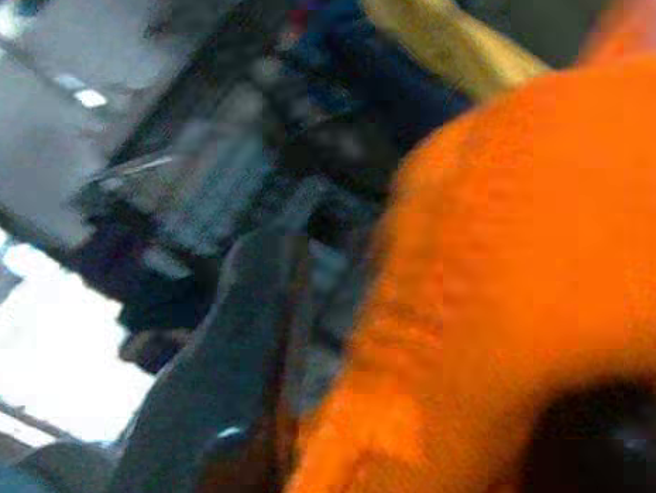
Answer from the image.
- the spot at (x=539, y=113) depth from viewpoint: 6 cm
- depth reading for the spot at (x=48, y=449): 95 cm
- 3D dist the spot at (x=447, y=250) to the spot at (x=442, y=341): 1 cm
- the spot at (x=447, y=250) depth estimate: 6 cm
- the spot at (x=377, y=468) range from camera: 6 cm
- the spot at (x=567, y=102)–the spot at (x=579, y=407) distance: 3 cm
